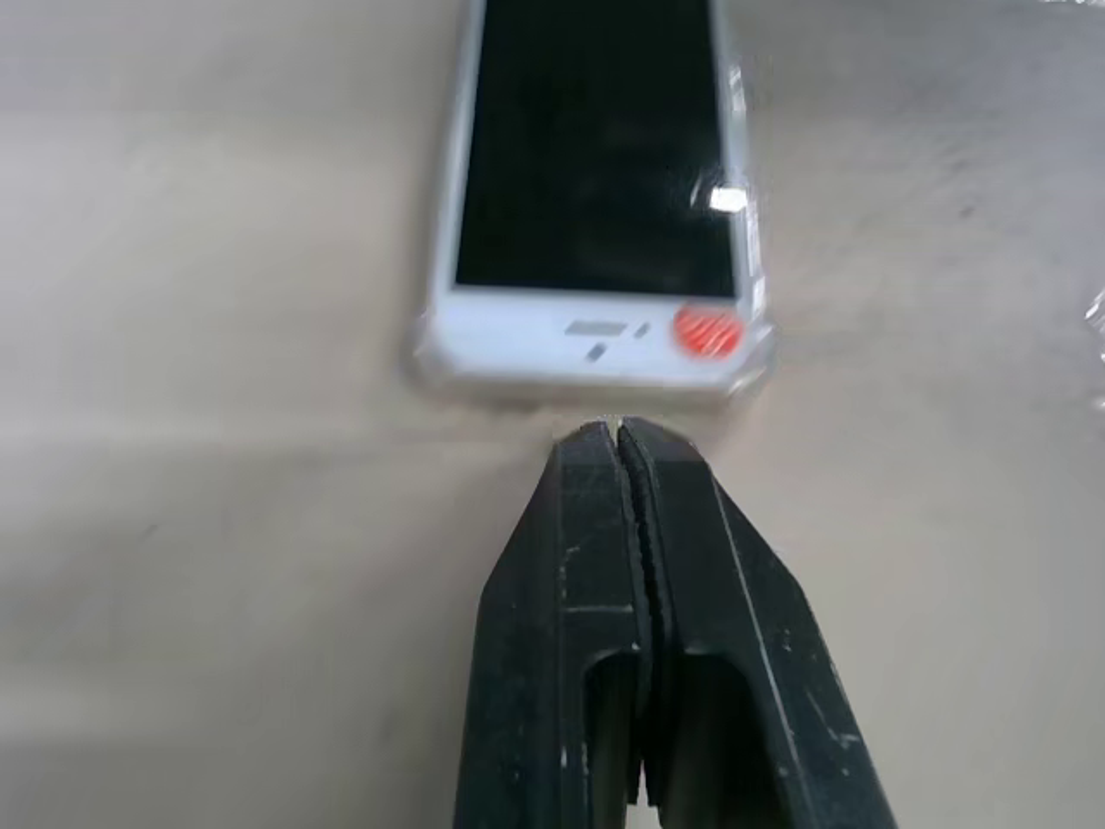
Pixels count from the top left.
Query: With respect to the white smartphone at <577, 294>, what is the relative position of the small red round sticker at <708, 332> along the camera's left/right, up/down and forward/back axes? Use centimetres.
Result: right by 2.3cm, down by 0.7cm, back by 0.3cm
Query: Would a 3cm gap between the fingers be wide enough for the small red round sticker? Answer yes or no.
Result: yes
